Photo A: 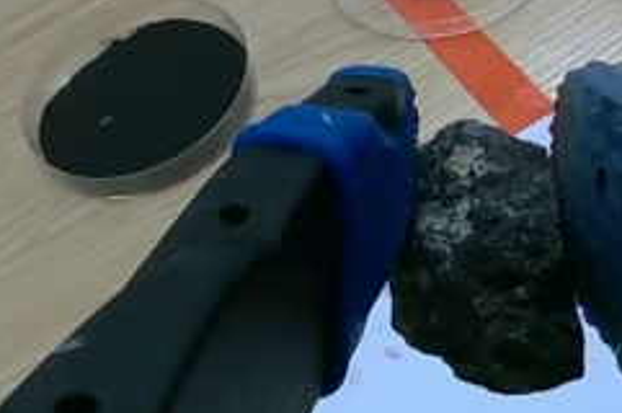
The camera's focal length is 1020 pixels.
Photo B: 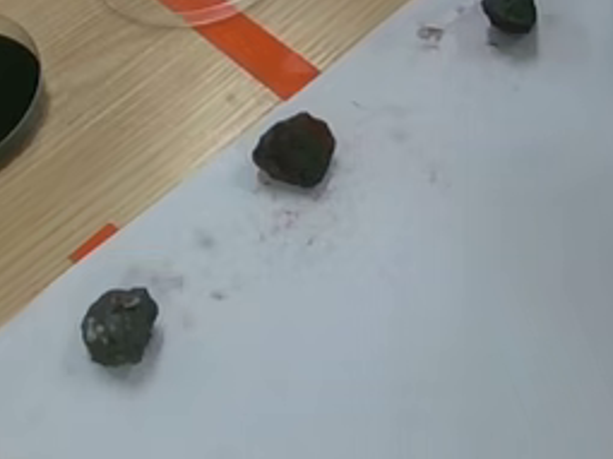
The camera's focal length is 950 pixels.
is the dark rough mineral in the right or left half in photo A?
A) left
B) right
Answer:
B
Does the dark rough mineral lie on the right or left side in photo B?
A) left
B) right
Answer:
A
